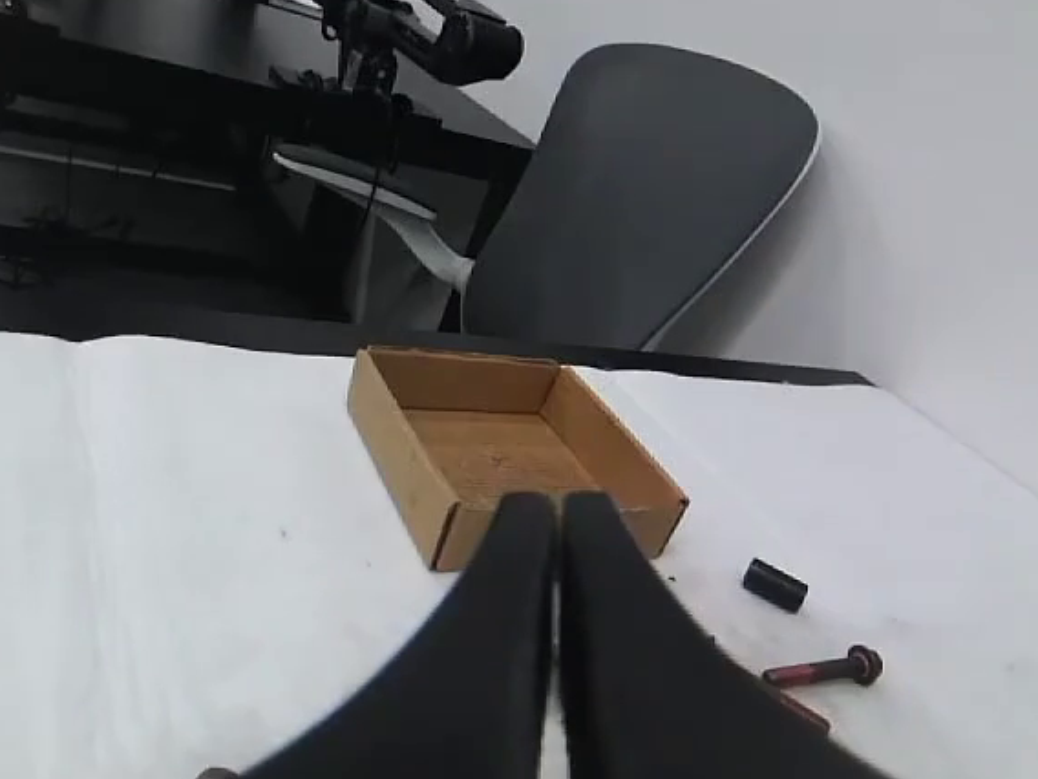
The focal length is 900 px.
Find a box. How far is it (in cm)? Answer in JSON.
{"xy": [399, 448], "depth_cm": 48.1}
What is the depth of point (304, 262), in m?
2.262
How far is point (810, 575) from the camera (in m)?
0.559
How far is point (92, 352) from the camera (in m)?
0.507
